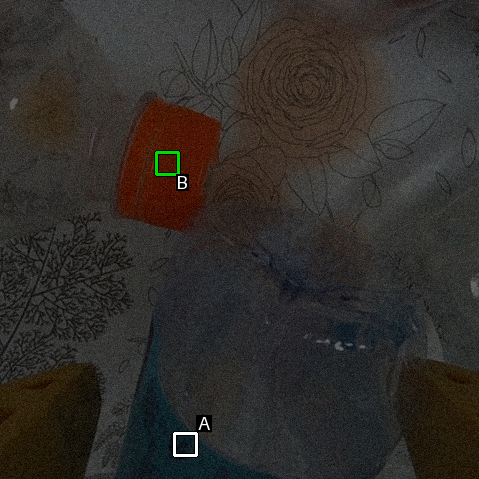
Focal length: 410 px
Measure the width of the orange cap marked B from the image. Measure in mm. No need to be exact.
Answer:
19 mm.
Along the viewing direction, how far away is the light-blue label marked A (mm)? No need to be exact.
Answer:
72 mm.
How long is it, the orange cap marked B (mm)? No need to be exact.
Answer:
30 mm.
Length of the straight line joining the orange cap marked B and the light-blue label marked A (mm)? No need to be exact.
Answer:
57 mm.
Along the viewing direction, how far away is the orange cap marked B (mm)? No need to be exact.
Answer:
91 mm.
